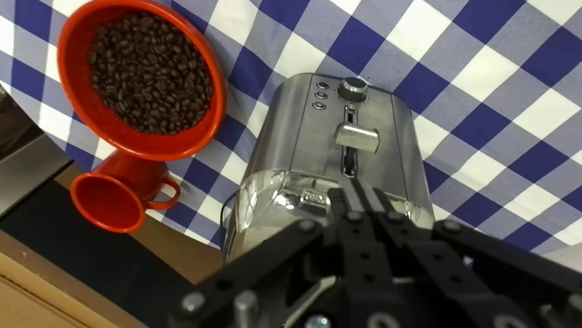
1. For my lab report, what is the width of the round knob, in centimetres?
approx. 2.5 cm
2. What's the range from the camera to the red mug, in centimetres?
approx. 43.6 cm
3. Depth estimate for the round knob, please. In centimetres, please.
approx. 30.2 cm
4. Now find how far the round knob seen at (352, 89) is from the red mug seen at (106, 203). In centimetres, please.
approx. 34.7 cm
